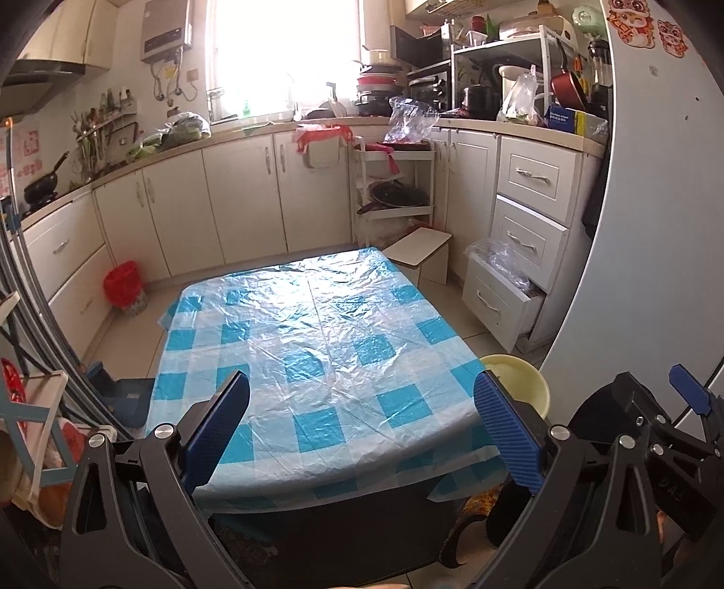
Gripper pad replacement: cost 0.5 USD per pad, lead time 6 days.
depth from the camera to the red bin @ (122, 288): It's about 1076 millimetres away.
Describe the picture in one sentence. A wide-angle view of a home kitchen with white cabinets and a bright window, with a table under a blue and white checked plastic cover in the middle and black and blue gripper jaws in the foreground.
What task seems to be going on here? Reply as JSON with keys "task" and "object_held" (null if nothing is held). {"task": "unclear, grippers are open over a covered table", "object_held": null}
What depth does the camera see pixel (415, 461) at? Somewhere near 314 millimetres.
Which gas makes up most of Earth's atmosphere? Nitrogen
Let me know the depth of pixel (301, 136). Estimated at 1101 millimetres.
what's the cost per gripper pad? 0.5 USD per pad
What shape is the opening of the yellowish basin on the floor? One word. Round
